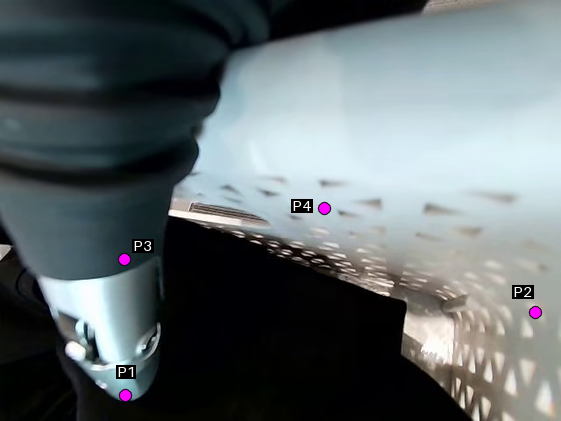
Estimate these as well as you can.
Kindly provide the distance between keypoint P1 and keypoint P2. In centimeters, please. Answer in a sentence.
That's roughly 15.5 centimeters.

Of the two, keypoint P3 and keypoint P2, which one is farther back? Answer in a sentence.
Keypoint P2 is farther.

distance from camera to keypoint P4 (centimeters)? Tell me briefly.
7.1 centimeters, roughly.

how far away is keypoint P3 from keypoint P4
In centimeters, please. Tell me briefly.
Estimated: 5.0 centimeters.

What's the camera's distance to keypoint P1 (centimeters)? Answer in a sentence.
It's 10.8 centimeters away.

